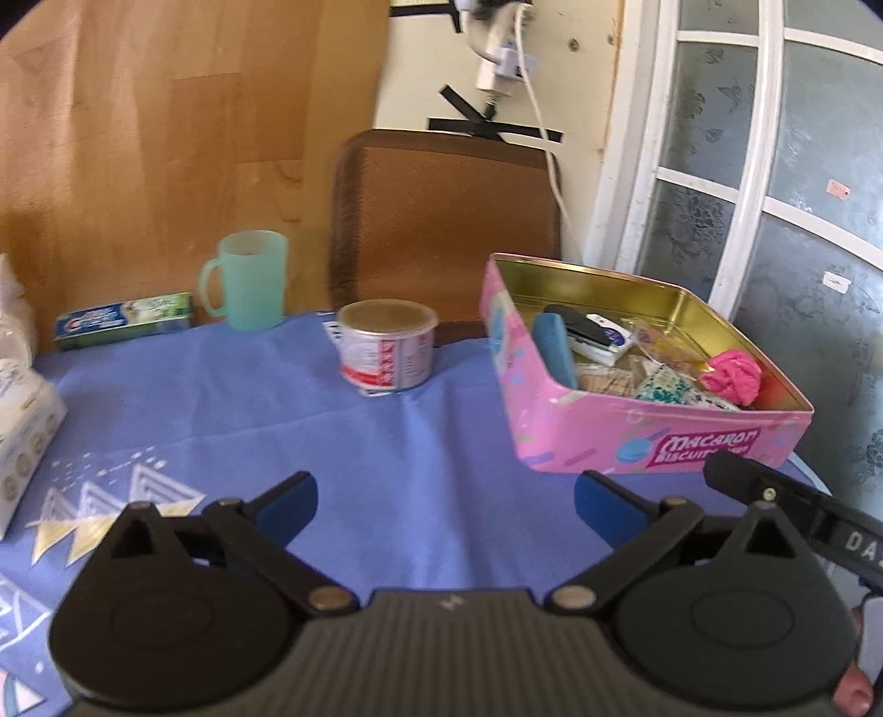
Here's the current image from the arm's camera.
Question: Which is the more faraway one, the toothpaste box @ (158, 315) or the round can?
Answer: toothpaste box

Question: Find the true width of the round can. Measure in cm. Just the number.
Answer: 7.9

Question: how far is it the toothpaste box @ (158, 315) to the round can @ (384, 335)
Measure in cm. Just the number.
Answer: 30.6

